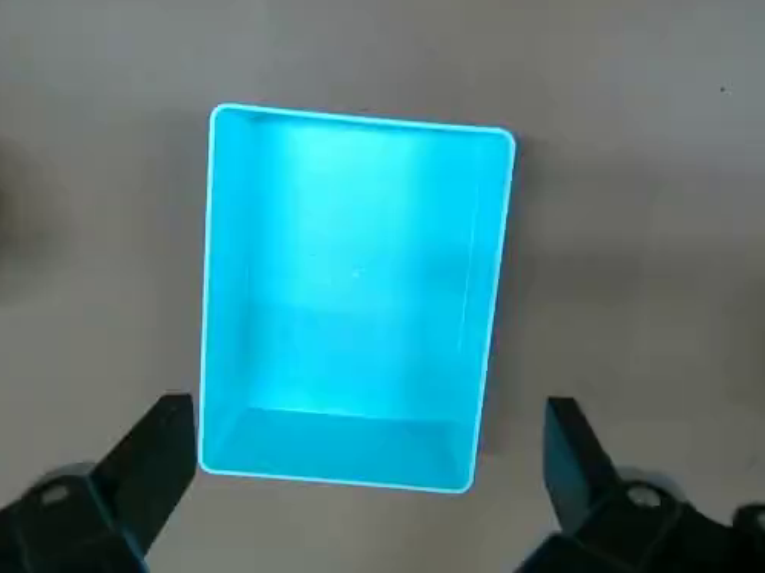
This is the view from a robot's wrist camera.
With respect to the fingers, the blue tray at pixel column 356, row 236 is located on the left.
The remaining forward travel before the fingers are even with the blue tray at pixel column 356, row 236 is 17.0 inches.
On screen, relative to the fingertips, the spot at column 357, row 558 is lower.
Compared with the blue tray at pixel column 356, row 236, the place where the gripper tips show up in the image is lower.
